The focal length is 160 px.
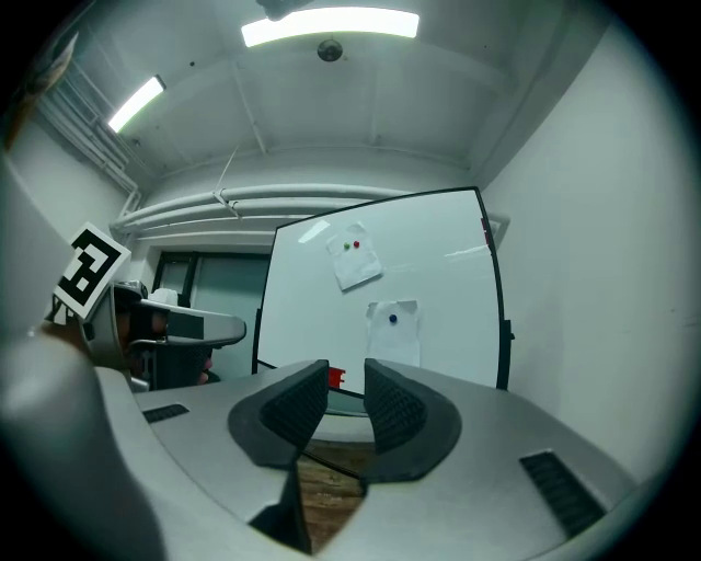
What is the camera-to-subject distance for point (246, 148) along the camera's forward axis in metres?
1.837

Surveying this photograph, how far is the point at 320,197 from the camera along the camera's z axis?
129.4 centimetres

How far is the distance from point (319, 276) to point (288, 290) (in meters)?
0.213

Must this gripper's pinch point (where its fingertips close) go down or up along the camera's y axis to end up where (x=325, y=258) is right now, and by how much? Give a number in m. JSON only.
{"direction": "up", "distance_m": 0.151}

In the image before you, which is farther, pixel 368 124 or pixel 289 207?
pixel 368 124

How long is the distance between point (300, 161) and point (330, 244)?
1.738 metres

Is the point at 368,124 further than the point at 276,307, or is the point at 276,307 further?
the point at 368,124

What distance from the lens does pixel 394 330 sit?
59.6 cm

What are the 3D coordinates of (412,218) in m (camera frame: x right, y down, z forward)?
(0.274, -0.259, 0.681)

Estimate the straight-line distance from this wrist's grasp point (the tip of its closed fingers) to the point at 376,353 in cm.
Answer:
56.0

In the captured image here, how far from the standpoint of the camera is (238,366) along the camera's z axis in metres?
1.571

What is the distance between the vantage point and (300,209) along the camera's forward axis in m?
1.346

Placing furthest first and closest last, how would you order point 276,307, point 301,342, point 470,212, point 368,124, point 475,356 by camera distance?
point 368,124, point 276,307, point 301,342, point 470,212, point 475,356

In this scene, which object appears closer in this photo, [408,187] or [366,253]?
[366,253]

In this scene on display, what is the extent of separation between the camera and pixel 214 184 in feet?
5.968

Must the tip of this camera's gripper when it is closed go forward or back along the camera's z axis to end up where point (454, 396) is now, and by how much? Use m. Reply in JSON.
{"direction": "back", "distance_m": 0.051}

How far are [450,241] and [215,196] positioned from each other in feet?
6.132

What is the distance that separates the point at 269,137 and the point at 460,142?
8.310ft

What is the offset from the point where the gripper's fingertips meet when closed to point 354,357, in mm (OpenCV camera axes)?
(24, 274, 527)

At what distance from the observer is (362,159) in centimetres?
182.0

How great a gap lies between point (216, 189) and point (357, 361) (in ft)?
8.805

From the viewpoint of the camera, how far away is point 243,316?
1732mm

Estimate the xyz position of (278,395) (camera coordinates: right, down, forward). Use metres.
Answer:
(-0.032, 0.053, 0.062)

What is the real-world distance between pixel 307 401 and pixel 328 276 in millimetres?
720

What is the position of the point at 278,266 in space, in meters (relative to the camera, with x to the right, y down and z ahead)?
(-0.439, -0.065, 0.972)

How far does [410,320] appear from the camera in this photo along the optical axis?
58.1cm

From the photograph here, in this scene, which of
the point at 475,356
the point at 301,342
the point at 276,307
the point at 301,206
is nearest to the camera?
the point at 475,356
